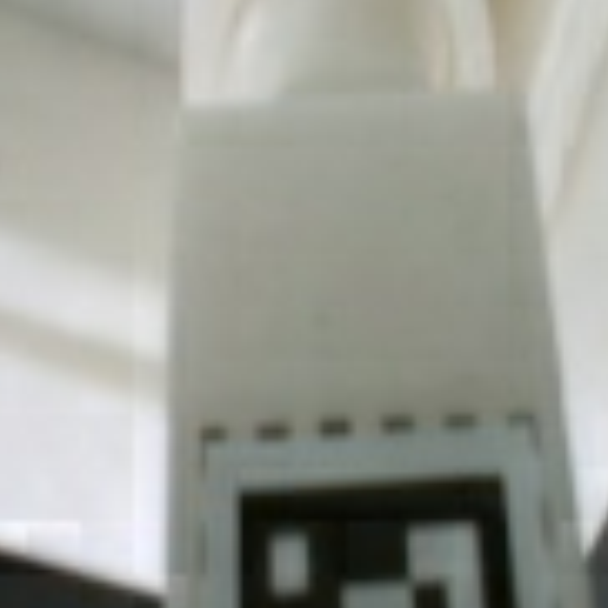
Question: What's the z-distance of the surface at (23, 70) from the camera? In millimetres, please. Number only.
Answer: 127

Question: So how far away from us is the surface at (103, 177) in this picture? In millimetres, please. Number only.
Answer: 124

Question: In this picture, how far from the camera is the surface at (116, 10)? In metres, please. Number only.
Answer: 0.133

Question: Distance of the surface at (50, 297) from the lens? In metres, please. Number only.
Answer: 0.118

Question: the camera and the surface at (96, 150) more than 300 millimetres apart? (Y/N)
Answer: N

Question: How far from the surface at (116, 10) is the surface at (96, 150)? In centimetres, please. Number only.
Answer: 1.3

